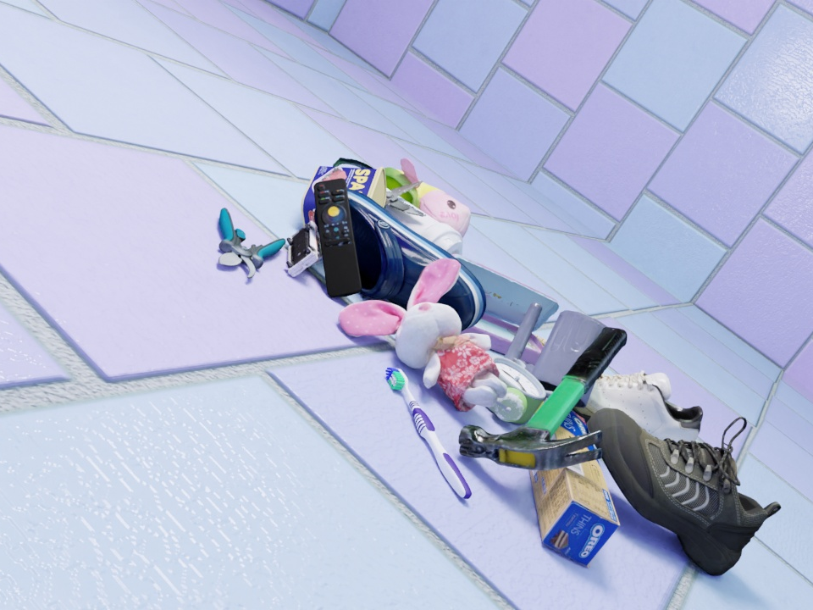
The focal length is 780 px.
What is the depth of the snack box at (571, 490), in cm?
78.9
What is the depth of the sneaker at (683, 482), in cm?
84.2
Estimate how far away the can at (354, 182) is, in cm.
106.5
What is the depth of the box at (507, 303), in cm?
109.7
